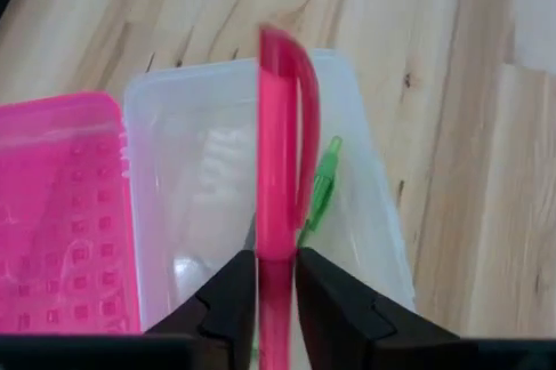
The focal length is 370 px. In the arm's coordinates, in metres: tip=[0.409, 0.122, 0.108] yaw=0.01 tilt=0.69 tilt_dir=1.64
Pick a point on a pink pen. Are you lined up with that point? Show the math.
Pink pen: pixel (275, 154)
Spot straight below the gripper: (277, 267)
Error right in the picture ≈ -0.001 m
Error up in the picture ≈ 0.025 m
Picture right, in the arm's axes = (cos(yaw), sin(yaw)) = (cos(0.01), sin(0.01)) = (1.000, 0.010)
Picture up, in the arm's axes = (-sin(yaw), cos(yaw)) = (-0.010, 1.000)
Move = error right × picture right + error up × picture up = -0.001 × (1.000, 0.010) + 0.025 × (-0.010, 1.000) = (-0.001, 0.025) m
Target = tip + move = (0.409, 0.122) + (-0.001, 0.025) = (0.408, 0.147) m
Length of the move = √((-0.001)² + 0.025²) = 0.025 m
Lined up (within 0.02 m)? 0.025 ≥ 0.02, so no
